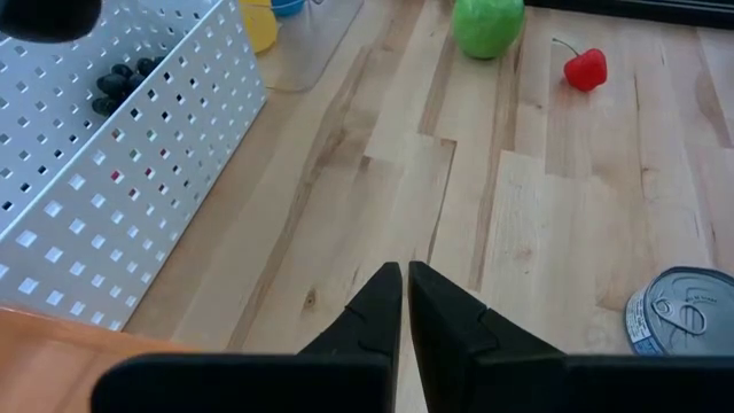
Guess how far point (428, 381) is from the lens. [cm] ~8.3 centimetres
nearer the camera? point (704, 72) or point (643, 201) point (643, 201)
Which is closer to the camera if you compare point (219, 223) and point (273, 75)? point (219, 223)
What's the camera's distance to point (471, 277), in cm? ~30.0 centimetres
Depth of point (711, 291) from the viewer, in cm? ~25.7 centimetres
